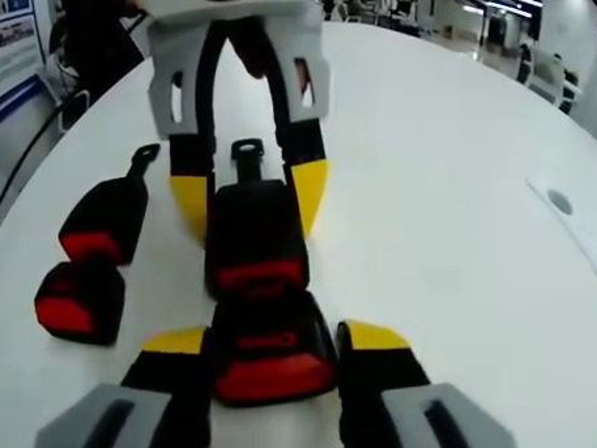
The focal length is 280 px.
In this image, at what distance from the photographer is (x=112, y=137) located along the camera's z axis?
28.0cm

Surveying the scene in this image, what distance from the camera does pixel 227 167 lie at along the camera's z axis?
0.224 m

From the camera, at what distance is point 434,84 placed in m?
0.433

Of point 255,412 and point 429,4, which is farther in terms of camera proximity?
point 429,4

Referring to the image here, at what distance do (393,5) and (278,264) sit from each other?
20.910 ft

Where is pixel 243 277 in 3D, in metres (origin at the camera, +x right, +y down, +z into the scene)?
(-0.024, 0.024, 0.121)

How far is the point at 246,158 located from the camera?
0.220 m

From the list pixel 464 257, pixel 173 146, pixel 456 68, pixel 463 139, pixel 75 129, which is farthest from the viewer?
pixel 456 68

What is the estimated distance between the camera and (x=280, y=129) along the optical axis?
14.1 centimetres

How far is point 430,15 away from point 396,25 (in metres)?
0.954

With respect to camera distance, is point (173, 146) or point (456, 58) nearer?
point (173, 146)

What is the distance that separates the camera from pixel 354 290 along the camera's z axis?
0.480 feet

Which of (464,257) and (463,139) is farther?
(463,139)

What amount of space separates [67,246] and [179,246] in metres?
0.077

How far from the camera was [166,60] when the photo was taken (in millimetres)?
109

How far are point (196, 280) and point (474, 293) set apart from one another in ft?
0.549

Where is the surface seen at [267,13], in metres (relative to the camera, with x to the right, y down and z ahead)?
(-0.012, -0.098, 0.101)

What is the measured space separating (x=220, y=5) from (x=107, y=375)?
17.6 centimetres

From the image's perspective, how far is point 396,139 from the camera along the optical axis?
0.265 metres

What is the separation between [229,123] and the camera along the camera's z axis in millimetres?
287

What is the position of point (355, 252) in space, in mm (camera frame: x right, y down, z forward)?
(35, 18, 165)

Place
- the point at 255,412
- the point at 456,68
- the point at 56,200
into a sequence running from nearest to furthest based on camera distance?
1. the point at 255,412
2. the point at 56,200
3. the point at 456,68

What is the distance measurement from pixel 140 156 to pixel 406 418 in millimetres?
283
